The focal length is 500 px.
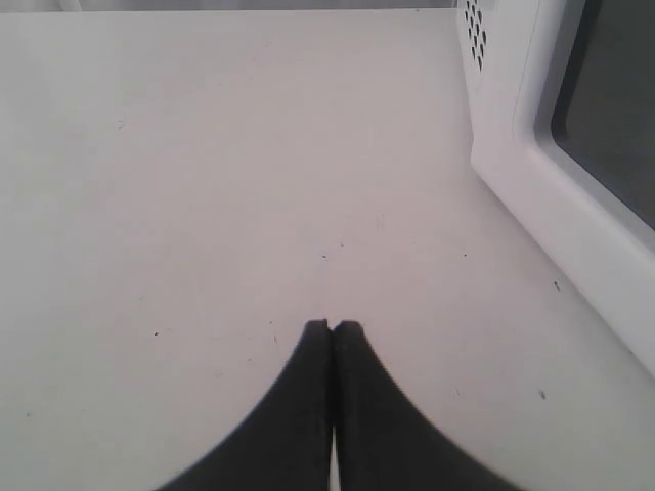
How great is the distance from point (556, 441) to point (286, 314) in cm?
14.4

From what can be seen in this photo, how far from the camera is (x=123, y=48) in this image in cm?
58.8

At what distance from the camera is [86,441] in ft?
0.75

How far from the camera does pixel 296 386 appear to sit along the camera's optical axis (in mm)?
86

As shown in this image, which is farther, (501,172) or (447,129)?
(447,129)

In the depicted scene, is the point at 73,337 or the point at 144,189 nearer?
the point at 73,337

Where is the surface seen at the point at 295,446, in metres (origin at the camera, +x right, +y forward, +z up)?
(-0.004, 0.069, -0.030)

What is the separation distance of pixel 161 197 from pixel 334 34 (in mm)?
339

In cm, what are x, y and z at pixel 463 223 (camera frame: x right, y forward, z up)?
(9.3, 34.0, 0.0)

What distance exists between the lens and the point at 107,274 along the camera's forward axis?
310mm

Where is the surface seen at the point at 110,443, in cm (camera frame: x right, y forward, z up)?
(-9.7, 22.9, -9.9)

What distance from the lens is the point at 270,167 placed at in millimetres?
396

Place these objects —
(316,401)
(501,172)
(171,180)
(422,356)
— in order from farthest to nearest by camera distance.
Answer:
1. (171,180)
2. (501,172)
3. (422,356)
4. (316,401)

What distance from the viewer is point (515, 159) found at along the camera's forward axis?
1.004ft

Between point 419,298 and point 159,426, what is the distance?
0.496ft

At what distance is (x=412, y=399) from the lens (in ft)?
0.79

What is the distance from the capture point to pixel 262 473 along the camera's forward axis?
62mm

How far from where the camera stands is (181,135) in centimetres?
43.6

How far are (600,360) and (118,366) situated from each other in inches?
9.63

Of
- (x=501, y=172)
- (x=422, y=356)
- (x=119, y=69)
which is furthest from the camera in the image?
(x=119, y=69)

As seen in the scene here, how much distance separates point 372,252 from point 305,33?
0.39 meters

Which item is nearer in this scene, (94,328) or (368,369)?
(368,369)

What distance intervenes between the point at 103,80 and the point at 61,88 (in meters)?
0.04
